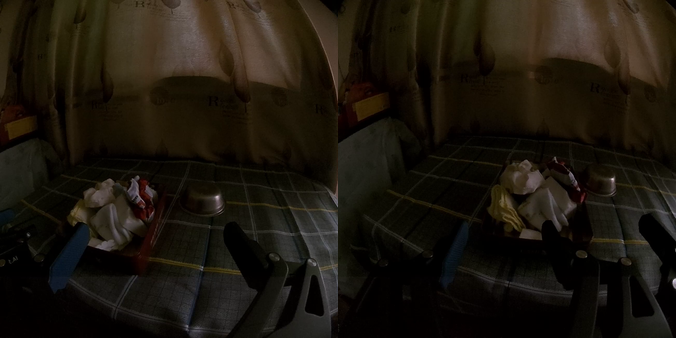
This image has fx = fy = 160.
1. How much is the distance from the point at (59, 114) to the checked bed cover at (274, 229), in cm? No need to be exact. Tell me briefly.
Roughly 99 cm in a straight line.
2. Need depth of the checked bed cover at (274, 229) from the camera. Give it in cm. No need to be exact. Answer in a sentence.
I'd say 30 cm.
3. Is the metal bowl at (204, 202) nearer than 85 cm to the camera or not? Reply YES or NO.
YES
